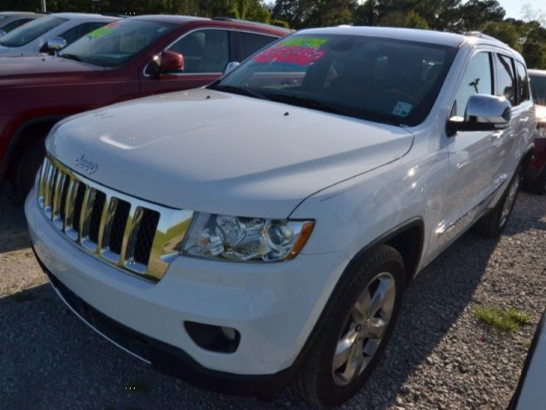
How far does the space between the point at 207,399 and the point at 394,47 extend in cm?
242

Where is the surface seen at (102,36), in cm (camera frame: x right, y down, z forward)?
(-177, -175, 503)

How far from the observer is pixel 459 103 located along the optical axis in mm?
2811

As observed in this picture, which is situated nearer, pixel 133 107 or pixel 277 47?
pixel 133 107

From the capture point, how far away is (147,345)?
185 centimetres

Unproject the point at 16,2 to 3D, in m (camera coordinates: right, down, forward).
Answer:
(-12.80, -10.10, 24.36)

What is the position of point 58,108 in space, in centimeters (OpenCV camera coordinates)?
(-173, -77, 389)

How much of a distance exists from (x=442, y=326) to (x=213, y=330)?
1922 millimetres

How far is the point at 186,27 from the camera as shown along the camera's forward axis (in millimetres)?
4918

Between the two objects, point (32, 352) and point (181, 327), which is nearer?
point (181, 327)

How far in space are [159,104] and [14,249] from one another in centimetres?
172

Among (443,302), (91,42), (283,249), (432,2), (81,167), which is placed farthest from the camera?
(432,2)

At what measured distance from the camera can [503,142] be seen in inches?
145

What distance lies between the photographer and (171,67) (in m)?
4.51

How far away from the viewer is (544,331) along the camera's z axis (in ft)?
5.19

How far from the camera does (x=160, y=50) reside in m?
4.65

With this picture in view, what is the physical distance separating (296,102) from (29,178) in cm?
241

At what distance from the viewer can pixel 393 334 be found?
289 cm

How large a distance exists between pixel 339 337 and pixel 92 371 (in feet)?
4.30

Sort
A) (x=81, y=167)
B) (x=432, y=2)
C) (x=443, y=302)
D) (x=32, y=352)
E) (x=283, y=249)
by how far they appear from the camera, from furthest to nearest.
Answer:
(x=432, y=2), (x=443, y=302), (x=32, y=352), (x=81, y=167), (x=283, y=249)

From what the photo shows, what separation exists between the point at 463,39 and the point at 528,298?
2.03 m

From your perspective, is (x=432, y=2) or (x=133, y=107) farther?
(x=432, y=2)

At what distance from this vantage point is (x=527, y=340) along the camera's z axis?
9.88 feet
